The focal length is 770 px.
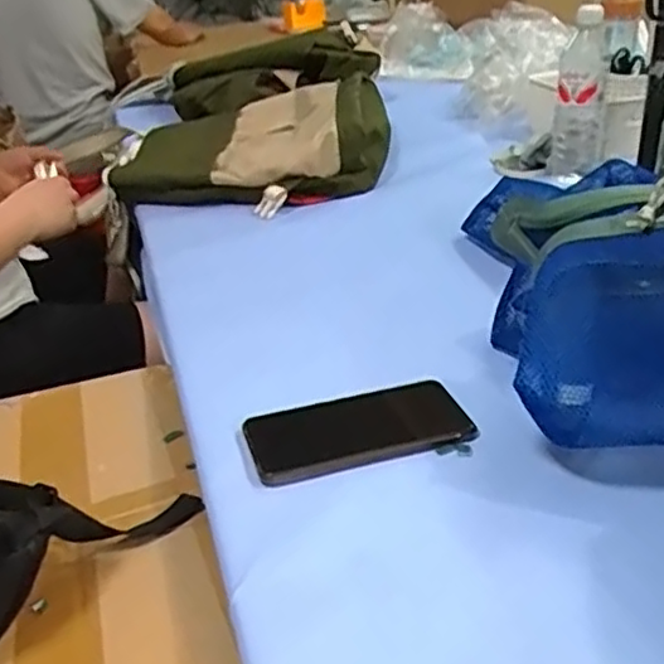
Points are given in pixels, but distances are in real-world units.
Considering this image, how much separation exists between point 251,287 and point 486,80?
2.473ft

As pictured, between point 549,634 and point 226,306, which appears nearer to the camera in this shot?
point 549,634

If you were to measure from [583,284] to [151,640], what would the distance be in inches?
15.34

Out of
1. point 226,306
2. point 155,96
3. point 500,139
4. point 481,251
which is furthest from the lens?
point 155,96

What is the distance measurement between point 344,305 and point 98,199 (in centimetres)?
51.9

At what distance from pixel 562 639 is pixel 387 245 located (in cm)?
56.0

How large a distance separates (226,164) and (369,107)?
23.3 centimetres

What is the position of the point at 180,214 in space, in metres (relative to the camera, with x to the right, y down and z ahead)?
(-0.205, -0.159, 1.041)

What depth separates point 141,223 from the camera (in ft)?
3.471

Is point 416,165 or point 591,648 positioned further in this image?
point 416,165

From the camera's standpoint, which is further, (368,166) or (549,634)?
(368,166)

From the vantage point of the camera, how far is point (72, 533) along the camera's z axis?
52.7cm

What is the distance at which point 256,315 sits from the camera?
0.808 metres

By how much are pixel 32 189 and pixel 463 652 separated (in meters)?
0.896

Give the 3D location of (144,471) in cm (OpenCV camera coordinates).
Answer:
(-15.4, 11.4, 62.3)

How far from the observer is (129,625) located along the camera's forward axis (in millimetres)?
479

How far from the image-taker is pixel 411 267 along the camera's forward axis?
88.1cm

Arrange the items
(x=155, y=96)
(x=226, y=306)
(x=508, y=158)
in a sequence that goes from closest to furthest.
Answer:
(x=226, y=306) → (x=508, y=158) → (x=155, y=96)

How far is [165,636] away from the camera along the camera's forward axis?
47.2 cm

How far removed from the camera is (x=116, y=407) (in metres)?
0.703

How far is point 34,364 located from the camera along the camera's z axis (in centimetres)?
106.1

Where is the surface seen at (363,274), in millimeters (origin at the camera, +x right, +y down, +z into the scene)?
(36, -66, 869)

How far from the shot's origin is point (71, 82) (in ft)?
5.916
